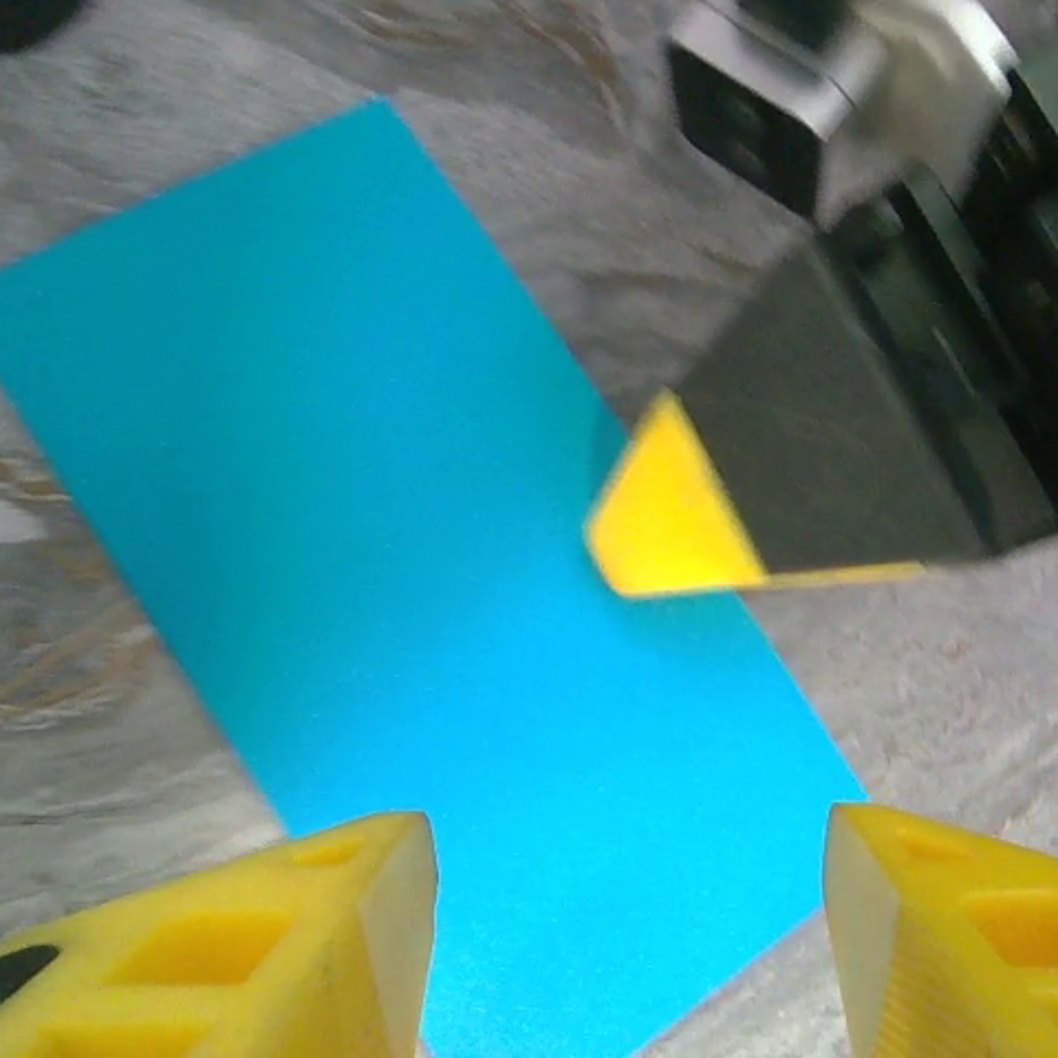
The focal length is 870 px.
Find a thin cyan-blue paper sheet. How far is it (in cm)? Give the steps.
Position in the image: (325, 430)
Endpoints: (167, 192), (701, 999)
Apparent size = √((701 - 167)² + (999 - 192)²) = 968 px
True size ≈ 21.2 cm
Depth = focal length · true size / apparent size = 870 · 21.2 / 968 = 19.1 cm
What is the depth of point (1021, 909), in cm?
7.1
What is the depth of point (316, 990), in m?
0.062
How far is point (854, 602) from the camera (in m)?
0.236
